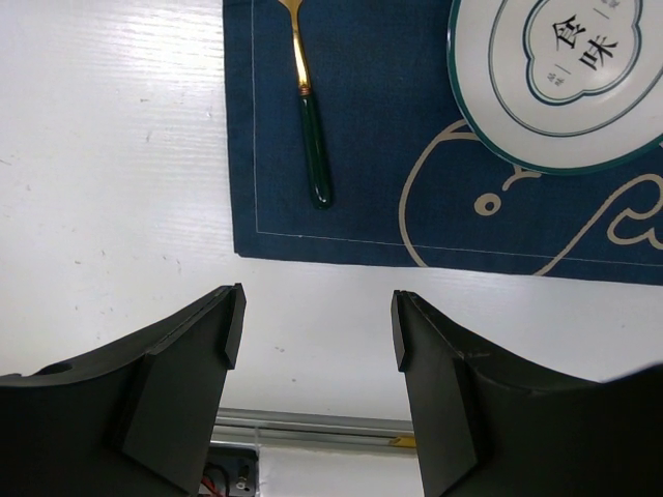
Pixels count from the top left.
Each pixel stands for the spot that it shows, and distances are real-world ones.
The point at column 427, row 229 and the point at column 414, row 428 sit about 0.218 m from each other.
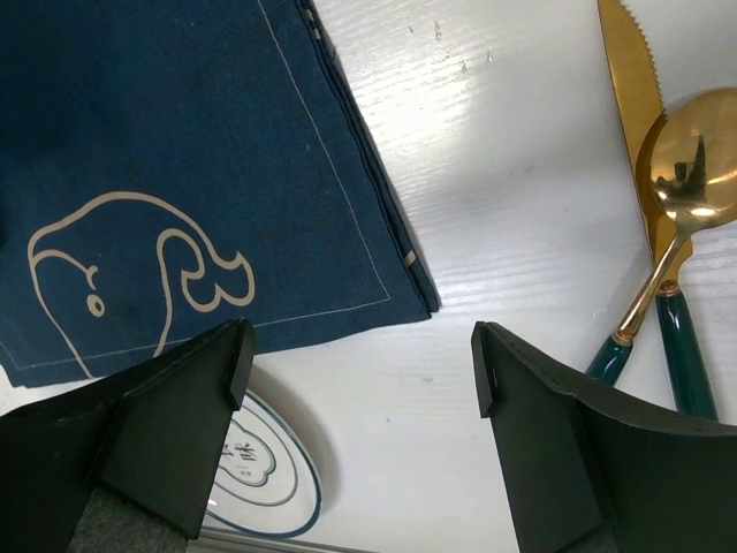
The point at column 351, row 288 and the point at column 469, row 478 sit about 0.144 m from each other.
